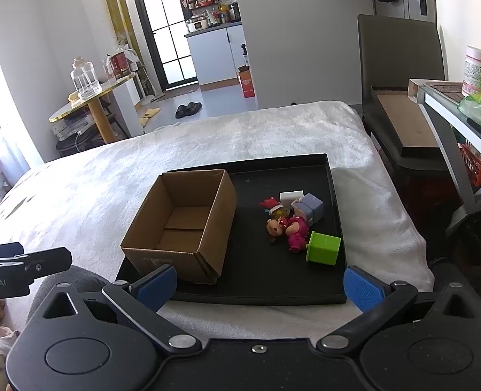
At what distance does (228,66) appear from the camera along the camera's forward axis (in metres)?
2.54

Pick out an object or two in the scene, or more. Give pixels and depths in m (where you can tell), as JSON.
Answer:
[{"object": "black tray", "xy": [252, 288], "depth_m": 0.368}, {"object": "lilac block", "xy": [310, 207], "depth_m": 0.416}, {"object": "green cube", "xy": [324, 248], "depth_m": 0.347}, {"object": "dark chair", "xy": [402, 79], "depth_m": 0.734}, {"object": "white block", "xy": [291, 195], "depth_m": 0.454}, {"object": "desk", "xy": [478, 131]}]

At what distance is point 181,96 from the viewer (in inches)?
109.90

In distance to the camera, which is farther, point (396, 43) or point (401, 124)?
point (396, 43)

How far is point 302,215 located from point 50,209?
2.753 feet

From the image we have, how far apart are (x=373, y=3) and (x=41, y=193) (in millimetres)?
2040

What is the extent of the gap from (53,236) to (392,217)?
0.84m

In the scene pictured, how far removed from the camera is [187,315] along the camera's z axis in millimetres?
353

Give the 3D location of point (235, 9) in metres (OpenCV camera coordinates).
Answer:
(-0.096, -2.007, 2.276)

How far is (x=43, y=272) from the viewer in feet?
0.45

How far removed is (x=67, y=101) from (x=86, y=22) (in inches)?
24.73

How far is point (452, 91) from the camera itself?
28.6cm

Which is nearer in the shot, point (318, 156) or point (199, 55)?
point (318, 156)

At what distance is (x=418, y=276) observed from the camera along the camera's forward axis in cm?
30.1

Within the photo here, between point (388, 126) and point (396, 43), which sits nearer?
point (388, 126)

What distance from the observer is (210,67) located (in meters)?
2.58

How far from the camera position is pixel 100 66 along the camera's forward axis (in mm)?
1522

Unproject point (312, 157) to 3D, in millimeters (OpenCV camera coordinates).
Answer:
(153, -82, 539)
